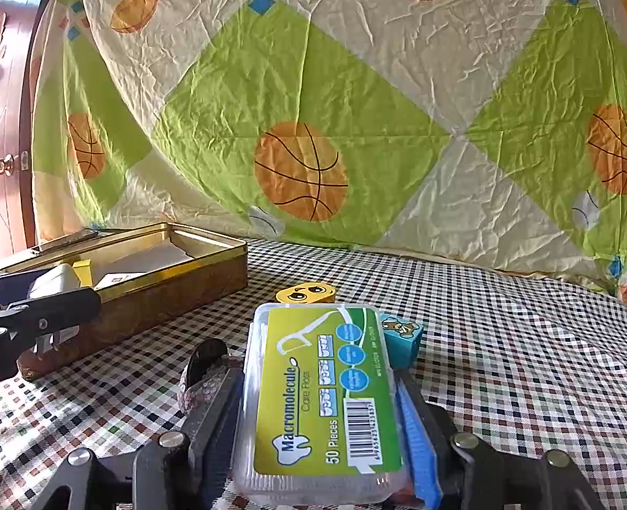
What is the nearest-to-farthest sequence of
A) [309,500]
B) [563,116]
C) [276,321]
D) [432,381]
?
[309,500] → [276,321] → [432,381] → [563,116]

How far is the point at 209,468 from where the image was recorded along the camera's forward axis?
6.5cm

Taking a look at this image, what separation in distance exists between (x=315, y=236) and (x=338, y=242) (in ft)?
0.13

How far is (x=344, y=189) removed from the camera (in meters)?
0.49

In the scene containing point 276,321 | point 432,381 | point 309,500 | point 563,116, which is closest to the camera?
point 309,500

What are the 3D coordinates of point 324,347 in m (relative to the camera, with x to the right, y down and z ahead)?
(0.004, 0.032, 0.112)

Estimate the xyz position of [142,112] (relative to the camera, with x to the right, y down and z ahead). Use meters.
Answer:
(-0.330, -0.287, 0.536)

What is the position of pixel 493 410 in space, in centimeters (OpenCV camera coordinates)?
(12.9, 10.7, 18.7)

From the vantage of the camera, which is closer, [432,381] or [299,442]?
[299,442]

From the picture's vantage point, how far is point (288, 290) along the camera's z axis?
0.988 feet

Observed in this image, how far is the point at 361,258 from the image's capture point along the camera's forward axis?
0.52 m

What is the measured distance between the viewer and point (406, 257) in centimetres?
51.7

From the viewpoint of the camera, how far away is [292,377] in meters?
0.10

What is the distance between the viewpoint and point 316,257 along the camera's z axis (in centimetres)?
50.6

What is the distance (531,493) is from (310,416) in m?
0.07

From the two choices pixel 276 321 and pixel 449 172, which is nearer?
pixel 276 321

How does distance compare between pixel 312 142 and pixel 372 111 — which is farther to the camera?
pixel 312 142

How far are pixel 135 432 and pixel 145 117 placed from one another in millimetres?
581

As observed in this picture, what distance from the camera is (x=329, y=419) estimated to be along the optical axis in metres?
0.09

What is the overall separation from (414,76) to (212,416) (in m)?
0.50

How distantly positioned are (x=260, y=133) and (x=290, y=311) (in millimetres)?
440

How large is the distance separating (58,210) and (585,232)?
45.25 inches

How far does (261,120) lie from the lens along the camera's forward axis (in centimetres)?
49.3
